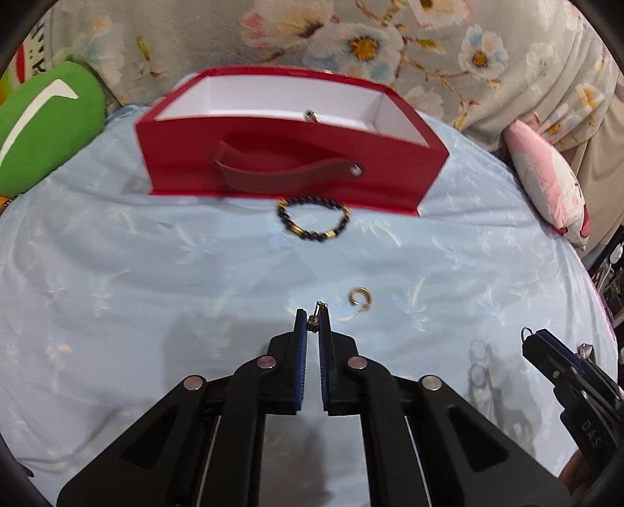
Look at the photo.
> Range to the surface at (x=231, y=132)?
The surface at (x=231, y=132) sits about 0.184 m away.
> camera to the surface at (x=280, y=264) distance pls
0.194 m, roughly.
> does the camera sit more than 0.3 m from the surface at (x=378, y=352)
No
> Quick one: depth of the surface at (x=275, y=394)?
I'd say 0.063 m.
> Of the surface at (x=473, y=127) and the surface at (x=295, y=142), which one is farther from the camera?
The more distant is the surface at (x=473, y=127).
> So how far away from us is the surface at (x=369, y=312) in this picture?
It's about 0.178 m away.
